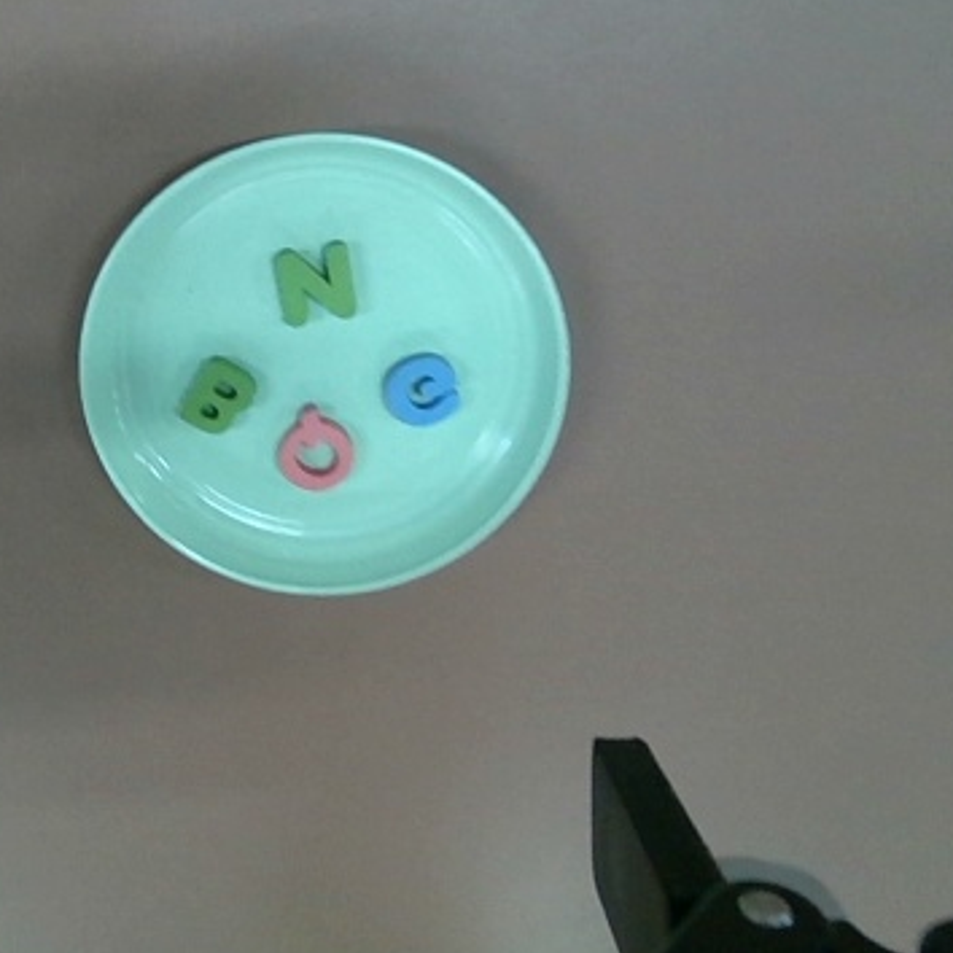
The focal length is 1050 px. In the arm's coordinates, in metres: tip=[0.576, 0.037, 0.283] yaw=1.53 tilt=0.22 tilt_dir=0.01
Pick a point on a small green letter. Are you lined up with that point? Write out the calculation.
Small green letter: at (302, 284)
Going straight down, the gripper lands at: (311, 301)
Error right in the image ≈ -0.003 m
Error up in the image ≈ 0.007 m
Image right, in the arm's axes = (cos(yaw), sin(yaw)) = (cos(1.53), sin(1.53)) = (0.041, 0.999)
Image up, in the arm's axes = (-sin(yaw), cos(yaw)) = (-0.999, 0.041)
Move = error right × image right + error up × image up = -0.003 × (0.041, 0.999) + 0.007 × (-0.999, 0.041) = (-0.007, -0.003) m
New position = tip + move = (0.576, 0.037) + (-0.007, -0.003) = (0.569, 0.034) m
Length of the move = √((-0.007)² + (-0.003)²) = 0.008 m
Lined up (within 0.02 m)? 0.008 < 0.02, so yes
